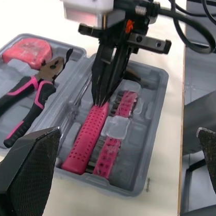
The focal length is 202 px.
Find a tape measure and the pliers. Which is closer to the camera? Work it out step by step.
Tape measure: at (28, 51), depth ~ 29.4 cm
Pliers: at (40, 106), depth ~ 23.9 cm
Comparison: 23.9 < 29.4
Answer: pliers
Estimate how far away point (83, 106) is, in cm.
25.2
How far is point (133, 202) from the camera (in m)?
0.192
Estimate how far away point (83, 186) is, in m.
0.195
